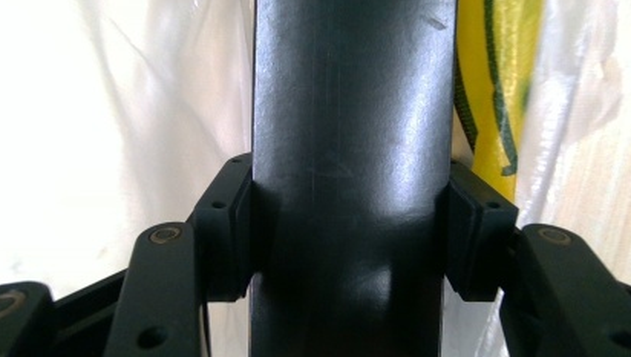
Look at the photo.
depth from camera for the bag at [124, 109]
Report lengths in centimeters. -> 15.2 cm
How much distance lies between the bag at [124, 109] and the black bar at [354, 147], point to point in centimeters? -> 11.9 cm
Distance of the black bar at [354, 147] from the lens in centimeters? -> 8.8 cm
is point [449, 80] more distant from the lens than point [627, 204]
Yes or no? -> No
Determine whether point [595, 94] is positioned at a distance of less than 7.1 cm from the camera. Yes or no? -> No
